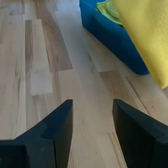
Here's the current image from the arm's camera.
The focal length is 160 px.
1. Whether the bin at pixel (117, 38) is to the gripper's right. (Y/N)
Y.
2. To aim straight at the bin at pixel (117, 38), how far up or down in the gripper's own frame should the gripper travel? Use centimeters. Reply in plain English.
Should be 1.8 cm up.
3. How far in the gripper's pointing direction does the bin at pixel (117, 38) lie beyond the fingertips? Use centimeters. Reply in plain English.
That'd be 22.4 cm.
